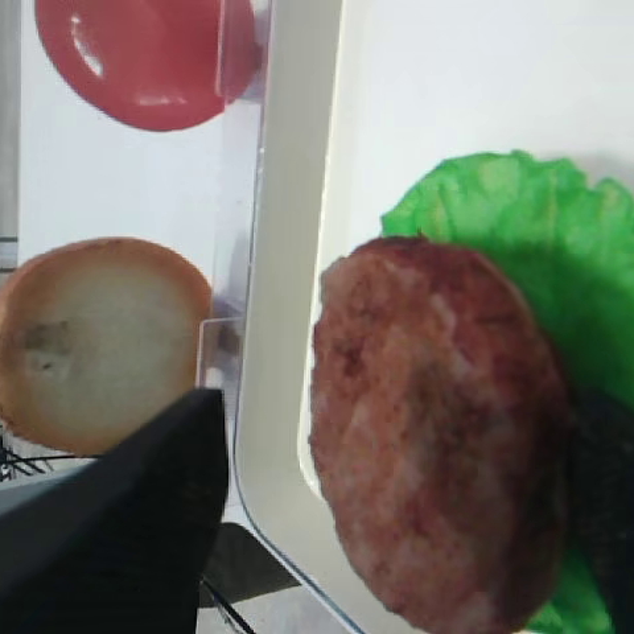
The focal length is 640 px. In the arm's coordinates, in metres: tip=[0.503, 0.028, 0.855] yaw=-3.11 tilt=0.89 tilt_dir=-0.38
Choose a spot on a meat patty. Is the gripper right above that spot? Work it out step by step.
Meat patty: pixel (439, 392)
Spot straight below the gripper: (435, 419)
Offset right in the picture ≈ 0.001 m
Offset up in the picture ≈ 0.005 m
Picture right, in the arm's axes = (cos(yaw), sin(yaw)) = (cos(-3.11), sin(-3.11)) = (-1.000, -0.032)
Picture up, in the arm's axes = (-sin(yaw), cos(yaw)) = (0.032, -1.000)
Move = offset right × picture right + offset up × picture up = 0.001 × (-1.000, -0.032) + 0.005 × (0.032, -1.000) = (-0.001, -0.005) m
New position = tip + move = (0.503, 0.028) + (-0.001, -0.005) = (0.502, 0.023) m
Distance to move = √((-0.001)² + (-0.005)²) = 0.005 m
Lined up (within 0.02 m)? 0.005 < 0.02, so yes
